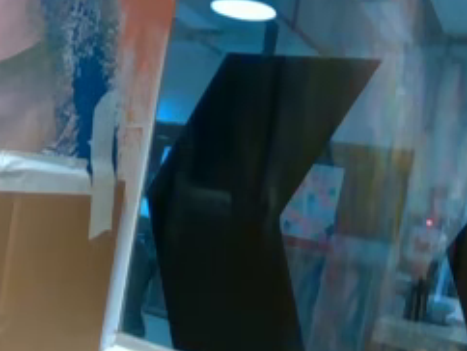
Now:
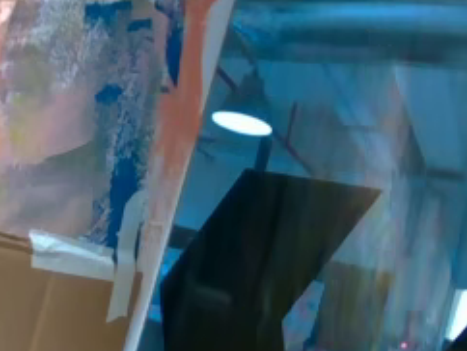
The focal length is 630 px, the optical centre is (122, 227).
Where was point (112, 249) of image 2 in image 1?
[86, 160]
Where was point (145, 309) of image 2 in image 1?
[133, 220]
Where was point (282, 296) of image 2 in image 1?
[287, 187]
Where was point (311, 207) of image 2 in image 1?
[312, 89]
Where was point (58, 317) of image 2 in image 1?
[32, 241]
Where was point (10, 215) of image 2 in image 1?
out of view
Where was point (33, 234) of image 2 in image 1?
out of view
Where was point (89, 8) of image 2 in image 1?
out of view
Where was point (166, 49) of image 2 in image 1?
out of view
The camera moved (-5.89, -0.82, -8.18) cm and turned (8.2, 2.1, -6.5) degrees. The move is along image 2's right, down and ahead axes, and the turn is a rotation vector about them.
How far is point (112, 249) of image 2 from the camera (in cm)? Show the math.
Same point in image 1: (86, 160)
Lens distortion: small
Corrected for the turn = (86, 160) rotated by (-8.2, -2.1, 6.5) degrees = (66, 245)
Parallax in x = 66 − 112 = -46 px
Pixels from centre = 66 − 122 = -56 px
Depth = (focal length × move right − pixels from centre × move ahead) ÷ parallax = (630 × (-5.89) − (-56) × (-8.18)) ÷ (-46) = (-3710.7 − 458.08) ÷ (-46) = -4168.78 ÷ (-46) = 90.6 cm
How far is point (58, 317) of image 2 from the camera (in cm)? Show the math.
Same point in image 1: (32, 241)
Lens distortion: small
Corrected for the turn = (32, 241) rotated by (-8.2, -2.1, 6.5) degrees = (1, 320)
Parallax in x = 1 − 58 = -57 px
Pixels from centre = 1 − 122 = -121 px
Depth = (focal length × move right − pixels from centre × move ahead) ÷ parallax = (630 × (-5.89) − (-121) × (-8.18)) ÷ (-57) = (-3710.7 − 989.78) ÷ (-57) = -4700.48 ÷ (-57) = 82.5 cm
